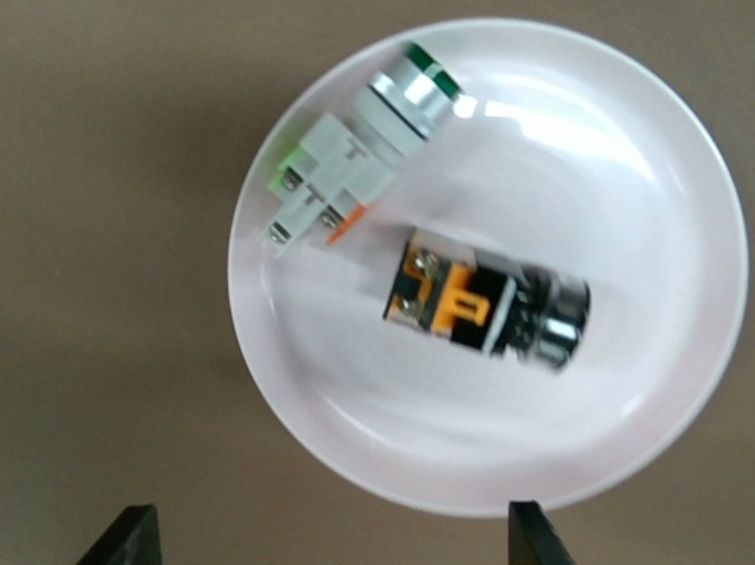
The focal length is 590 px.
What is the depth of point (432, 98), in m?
0.190
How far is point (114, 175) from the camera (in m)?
0.241
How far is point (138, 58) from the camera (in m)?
0.227
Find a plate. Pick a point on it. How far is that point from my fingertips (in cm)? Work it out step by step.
Where the fingertips would meet: at (333, 513), depth: about 16.4 cm
Plate: at (571, 164), depth: about 21.3 cm
Ahead = object depth - fingertip depth = 21.3 - 16.4 = 4.9 cm
Right of the fingertips: about 8.3 cm
Down from the fingertips: about -10.8 cm
Distance = sqrt(ahead^2 + right^2 + down^2) = sqrt(4.9^2 + 8.3^2 + (-10.8)^2) = 14.5 cm
